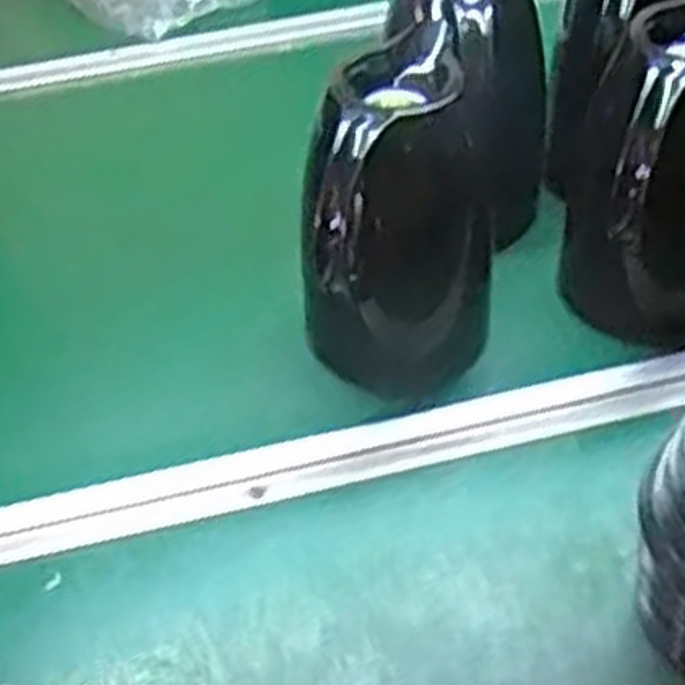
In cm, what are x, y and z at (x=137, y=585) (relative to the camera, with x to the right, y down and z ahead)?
(-12.1, 14.3, 66.8)

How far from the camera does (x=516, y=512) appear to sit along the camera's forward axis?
2.297 ft

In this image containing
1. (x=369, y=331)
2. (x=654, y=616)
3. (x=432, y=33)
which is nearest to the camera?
(x=654, y=616)

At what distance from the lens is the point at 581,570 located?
666 millimetres

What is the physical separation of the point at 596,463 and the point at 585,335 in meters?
0.12

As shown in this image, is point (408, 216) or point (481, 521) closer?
point (481, 521)

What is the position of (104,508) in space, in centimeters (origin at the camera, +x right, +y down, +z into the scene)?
(-14.9, 10.4, 71.1)

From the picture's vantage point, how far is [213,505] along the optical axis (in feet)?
2.33

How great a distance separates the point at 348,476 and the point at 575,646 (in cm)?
17.9

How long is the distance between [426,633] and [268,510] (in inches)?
5.26

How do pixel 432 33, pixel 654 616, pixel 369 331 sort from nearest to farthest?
pixel 654 616 < pixel 432 33 < pixel 369 331

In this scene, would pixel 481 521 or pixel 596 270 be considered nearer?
pixel 481 521

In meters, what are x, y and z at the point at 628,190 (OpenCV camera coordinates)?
(0.170, -0.089, 0.691)

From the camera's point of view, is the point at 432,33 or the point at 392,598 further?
the point at 432,33

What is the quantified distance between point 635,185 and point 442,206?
140 millimetres

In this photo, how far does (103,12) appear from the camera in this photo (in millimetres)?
1150

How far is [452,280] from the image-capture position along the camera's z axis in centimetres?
79.8

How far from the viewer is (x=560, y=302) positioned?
32.56 inches

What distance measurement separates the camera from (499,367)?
31.22 inches

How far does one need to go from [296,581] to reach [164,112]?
0.51 meters

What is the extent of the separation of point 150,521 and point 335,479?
119 mm

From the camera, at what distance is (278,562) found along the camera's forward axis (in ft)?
2.22

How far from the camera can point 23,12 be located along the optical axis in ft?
3.96
